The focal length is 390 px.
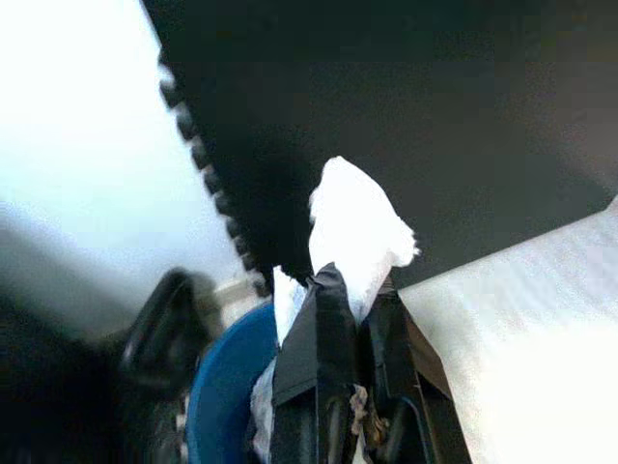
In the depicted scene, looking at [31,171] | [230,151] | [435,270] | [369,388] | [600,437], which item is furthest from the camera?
[435,270]

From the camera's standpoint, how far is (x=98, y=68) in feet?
1.466

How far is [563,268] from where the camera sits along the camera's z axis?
81.5cm

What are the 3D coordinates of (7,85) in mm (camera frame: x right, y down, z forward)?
(-334, -158, 430)

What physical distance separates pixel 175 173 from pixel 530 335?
702 millimetres

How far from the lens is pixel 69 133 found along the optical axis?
0.490 m

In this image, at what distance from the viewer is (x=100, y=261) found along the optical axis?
2.224 ft

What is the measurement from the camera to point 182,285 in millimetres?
683

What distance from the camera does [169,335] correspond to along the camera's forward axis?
26.47 inches

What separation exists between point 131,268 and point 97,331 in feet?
0.697

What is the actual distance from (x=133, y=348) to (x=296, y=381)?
61.2cm

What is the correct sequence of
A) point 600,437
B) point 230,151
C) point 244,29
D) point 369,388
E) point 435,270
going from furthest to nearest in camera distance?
point 435,270 > point 600,437 > point 230,151 > point 244,29 > point 369,388

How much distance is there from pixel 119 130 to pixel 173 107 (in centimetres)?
7.8

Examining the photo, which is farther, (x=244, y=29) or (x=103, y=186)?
(x=103, y=186)

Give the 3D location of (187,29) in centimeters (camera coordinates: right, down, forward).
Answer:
(-10.3, -16.9, 33.1)

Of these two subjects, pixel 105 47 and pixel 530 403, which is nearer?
pixel 105 47

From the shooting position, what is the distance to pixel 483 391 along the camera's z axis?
0.699 m

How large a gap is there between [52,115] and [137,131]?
9.5 cm

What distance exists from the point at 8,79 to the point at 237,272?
48.7cm

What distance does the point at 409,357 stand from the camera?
67mm

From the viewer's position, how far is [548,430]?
0.651 m

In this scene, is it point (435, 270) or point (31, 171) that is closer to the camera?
point (31, 171)

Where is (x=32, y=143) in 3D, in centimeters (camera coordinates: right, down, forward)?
(-34.5, -10.6, 48.4)
